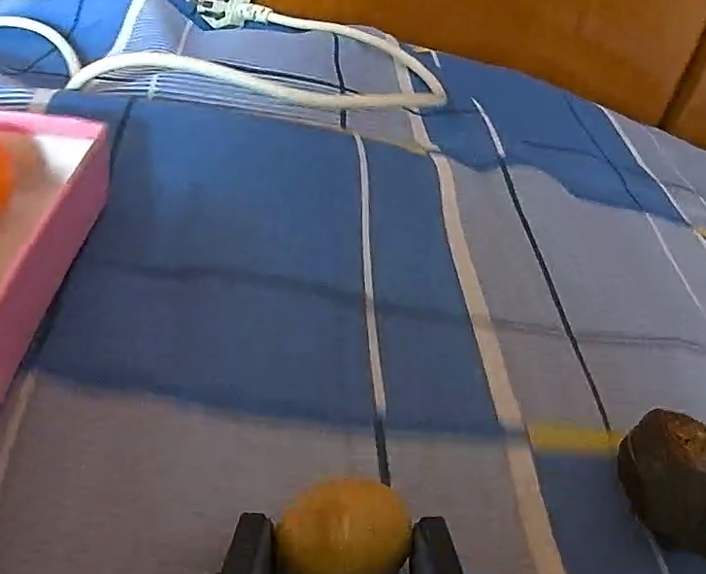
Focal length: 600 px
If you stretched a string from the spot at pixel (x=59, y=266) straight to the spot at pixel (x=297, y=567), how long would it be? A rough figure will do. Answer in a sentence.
The estimated distance from the spot at pixel (x=297, y=567) to the spot at pixel (x=59, y=266) is 0.11 m.
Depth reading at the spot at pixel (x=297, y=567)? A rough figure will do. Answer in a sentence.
The spot at pixel (x=297, y=567) lies at roughly 0.11 m from the camera.
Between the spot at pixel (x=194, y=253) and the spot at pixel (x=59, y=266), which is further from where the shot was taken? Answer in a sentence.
Of the pair the spot at pixel (x=59, y=266) and the spot at pixel (x=194, y=253), the one farther out is the spot at pixel (x=194, y=253).
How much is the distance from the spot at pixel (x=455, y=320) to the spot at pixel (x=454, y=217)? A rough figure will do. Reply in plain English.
Straight-line distance, the spot at pixel (x=455, y=320) to the spot at pixel (x=454, y=217): 0.06 m.
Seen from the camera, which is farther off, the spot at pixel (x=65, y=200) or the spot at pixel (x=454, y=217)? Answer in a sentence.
Out of the spot at pixel (x=65, y=200) and the spot at pixel (x=454, y=217), the one further from the camera is the spot at pixel (x=454, y=217).
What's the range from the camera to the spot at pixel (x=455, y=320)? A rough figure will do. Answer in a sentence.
The spot at pixel (x=455, y=320) has a depth from the camera of 0.20 m.
